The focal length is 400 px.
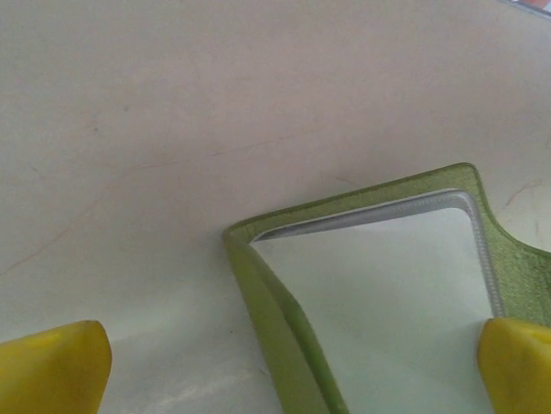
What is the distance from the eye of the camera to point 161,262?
0.131 meters

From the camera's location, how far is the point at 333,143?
143mm

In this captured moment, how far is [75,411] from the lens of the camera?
0.276 ft

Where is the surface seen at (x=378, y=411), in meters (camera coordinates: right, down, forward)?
(0.040, 0.079, 0.156)

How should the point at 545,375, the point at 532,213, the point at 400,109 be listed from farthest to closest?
1. the point at 532,213
2. the point at 400,109
3. the point at 545,375

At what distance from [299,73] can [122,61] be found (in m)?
0.057

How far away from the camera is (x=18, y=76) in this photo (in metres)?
0.115

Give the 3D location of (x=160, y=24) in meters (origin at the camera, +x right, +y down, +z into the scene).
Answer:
(-0.036, -0.057, 0.124)

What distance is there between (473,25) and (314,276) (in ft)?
0.384

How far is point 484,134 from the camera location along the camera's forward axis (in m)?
0.160

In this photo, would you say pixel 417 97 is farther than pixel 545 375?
Yes

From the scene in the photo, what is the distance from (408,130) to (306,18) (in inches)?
2.18

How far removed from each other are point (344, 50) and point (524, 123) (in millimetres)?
87

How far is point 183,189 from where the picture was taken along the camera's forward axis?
13.1 cm

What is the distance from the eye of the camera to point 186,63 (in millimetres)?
127

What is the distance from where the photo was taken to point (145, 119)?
0.125 m

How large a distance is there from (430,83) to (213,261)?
0.344ft

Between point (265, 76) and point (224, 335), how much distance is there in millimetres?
89

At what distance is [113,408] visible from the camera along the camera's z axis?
13.1 centimetres

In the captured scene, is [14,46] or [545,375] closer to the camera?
[545,375]

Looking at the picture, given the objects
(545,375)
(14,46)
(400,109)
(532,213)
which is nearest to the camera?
(545,375)

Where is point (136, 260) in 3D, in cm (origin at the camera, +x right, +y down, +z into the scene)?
(-4.4, 1.7, 12.9)

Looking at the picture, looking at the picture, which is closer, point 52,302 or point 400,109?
point 52,302
